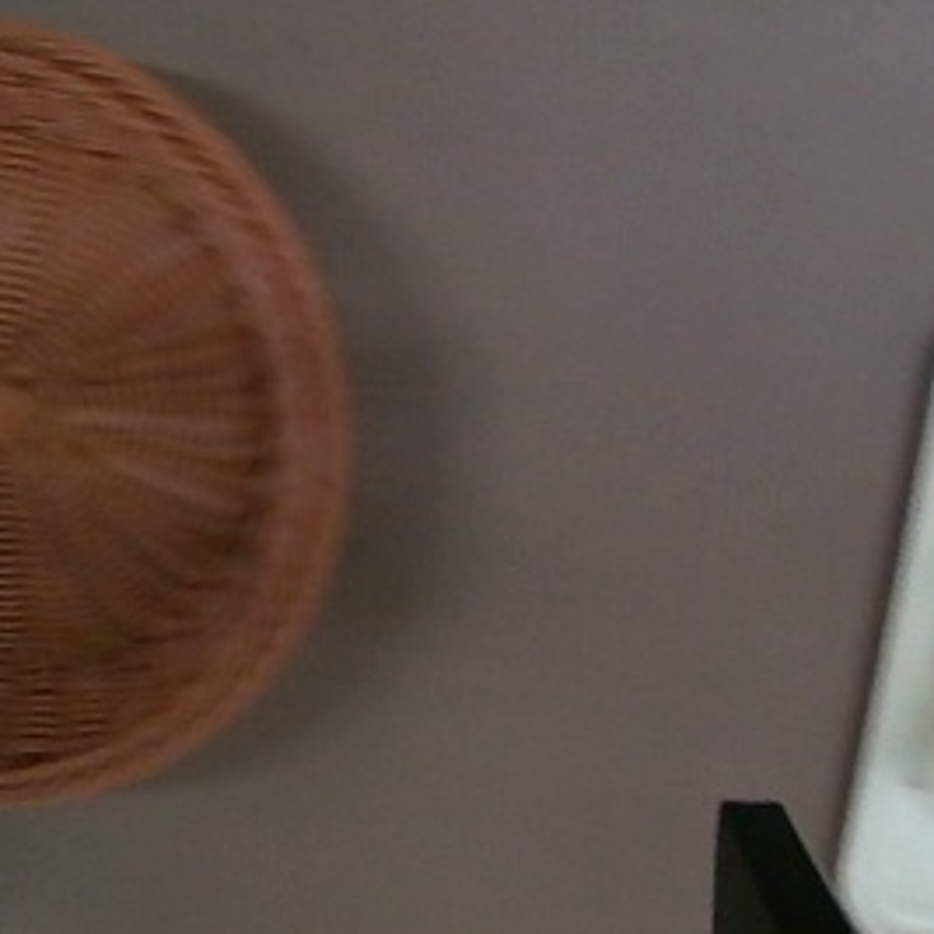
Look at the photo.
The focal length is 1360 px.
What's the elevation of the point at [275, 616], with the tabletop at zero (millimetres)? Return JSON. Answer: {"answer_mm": 55}
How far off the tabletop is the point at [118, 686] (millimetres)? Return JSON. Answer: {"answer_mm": 30}
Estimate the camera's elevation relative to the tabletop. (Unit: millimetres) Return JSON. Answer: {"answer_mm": 512}
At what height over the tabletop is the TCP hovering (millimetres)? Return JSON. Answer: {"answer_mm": 362}
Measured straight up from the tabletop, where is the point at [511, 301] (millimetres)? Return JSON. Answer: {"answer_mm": 0}
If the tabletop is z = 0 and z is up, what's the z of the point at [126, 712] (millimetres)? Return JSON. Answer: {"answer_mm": 41}
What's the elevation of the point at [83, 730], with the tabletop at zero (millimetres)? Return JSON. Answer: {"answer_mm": 43}
